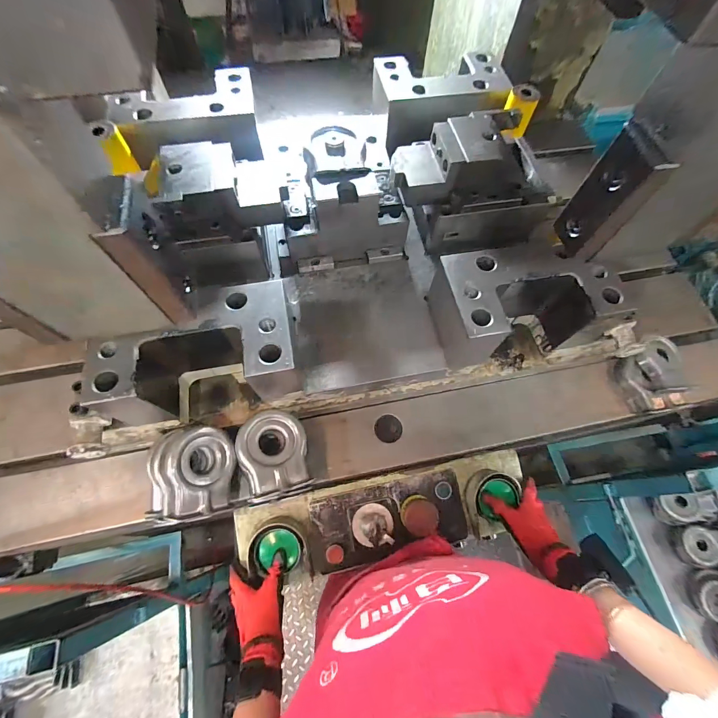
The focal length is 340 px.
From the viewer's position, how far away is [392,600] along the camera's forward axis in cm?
29.1

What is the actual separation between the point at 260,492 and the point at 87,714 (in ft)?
2.48

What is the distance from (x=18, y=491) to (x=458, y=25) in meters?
1.45

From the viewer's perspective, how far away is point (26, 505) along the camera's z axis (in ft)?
1.85

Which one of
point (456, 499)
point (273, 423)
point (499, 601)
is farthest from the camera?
point (456, 499)

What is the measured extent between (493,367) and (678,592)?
2.781 ft

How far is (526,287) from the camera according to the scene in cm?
55.8

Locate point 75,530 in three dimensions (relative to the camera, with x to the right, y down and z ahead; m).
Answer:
(-0.480, 0.292, 0.578)

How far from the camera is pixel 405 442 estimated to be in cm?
59.8

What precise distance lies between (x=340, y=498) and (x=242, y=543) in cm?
16.5

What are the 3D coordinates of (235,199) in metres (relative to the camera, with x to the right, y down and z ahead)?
(-0.173, -0.220, 0.485)

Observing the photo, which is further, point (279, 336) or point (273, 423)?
point (273, 423)

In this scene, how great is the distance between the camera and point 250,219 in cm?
50.7

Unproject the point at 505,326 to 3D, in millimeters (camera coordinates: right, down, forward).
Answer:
(187, -39, 434)

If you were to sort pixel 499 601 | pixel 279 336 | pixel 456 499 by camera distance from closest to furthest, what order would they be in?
pixel 499 601 → pixel 279 336 → pixel 456 499

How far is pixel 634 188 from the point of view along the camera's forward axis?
0.25 meters

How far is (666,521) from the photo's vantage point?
89.4 cm

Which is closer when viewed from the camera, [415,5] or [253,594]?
[253,594]

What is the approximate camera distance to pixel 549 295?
0.52 meters

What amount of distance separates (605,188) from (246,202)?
428 millimetres

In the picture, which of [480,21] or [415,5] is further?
[415,5]

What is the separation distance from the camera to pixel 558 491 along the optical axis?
972 mm

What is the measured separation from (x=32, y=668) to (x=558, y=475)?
1.17 m
